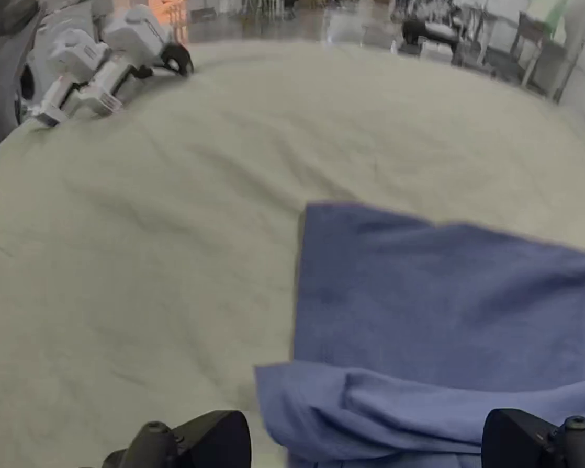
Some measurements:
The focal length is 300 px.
Operator: Distance of the spot at pixel (412,243) relative to the spot at pixel (383,442) in metres?
Robot: That's roughly 0.141 m.
Operator: Distance of the spot at pixel (495,76) relative to the spot at pixel (222,190) in metres?
Robot: That's roughly 3.925 m.
Operator: Distance of the spot at pixel (254,422) relative to the spot at pixel (404,167) in metres?
Robot: That's roughly 0.260 m.
Operator: Tell me the depth offset from the spot at pixel (254,422) to the spot at pixel (412,243). Use metres.
Robot: The gap is 0.071 m.
